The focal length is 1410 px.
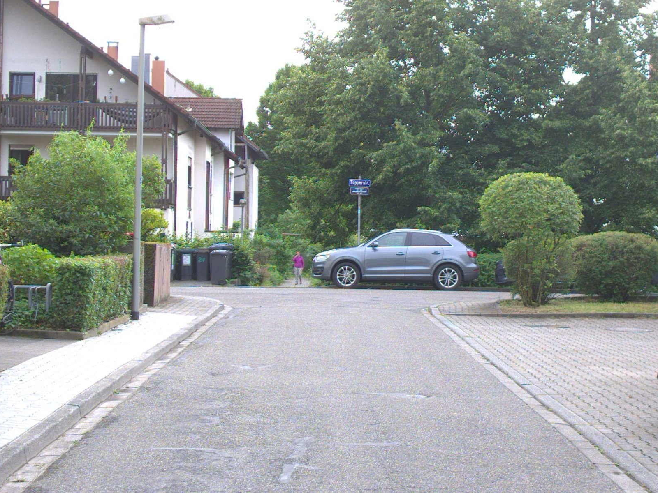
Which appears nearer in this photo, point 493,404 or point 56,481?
point 56,481

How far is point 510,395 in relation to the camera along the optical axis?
13.2 meters

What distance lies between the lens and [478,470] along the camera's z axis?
909 cm

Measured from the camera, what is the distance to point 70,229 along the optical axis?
68.0 feet

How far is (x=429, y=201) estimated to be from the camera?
4292 cm

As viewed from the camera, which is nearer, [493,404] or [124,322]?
[493,404]

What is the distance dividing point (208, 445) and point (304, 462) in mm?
952

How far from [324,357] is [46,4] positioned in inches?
1523

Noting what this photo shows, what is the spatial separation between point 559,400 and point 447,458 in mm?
3714

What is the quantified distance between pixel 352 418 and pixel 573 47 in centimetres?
3079

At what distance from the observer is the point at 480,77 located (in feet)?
142

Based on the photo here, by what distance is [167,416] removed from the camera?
11.2m

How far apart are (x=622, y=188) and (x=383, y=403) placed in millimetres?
29229

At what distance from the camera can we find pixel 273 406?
38.5ft

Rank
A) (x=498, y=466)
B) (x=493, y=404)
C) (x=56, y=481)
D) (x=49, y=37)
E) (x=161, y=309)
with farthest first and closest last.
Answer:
(x=49, y=37)
(x=161, y=309)
(x=493, y=404)
(x=498, y=466)
(x=56, y=481)

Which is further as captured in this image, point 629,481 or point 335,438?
point 335,438

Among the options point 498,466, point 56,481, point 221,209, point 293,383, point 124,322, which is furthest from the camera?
point 221,209

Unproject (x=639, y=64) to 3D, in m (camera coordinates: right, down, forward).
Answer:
(8.68, -5.07, 39.42)

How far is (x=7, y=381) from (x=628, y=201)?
98.7 ft

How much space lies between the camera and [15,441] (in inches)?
371

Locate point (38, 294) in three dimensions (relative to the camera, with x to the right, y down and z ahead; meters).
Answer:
(-3.72, 0.62, 18.01)

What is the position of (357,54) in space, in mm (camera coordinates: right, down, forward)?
(856, -5647, 41529)

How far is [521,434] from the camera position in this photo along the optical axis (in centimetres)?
1057
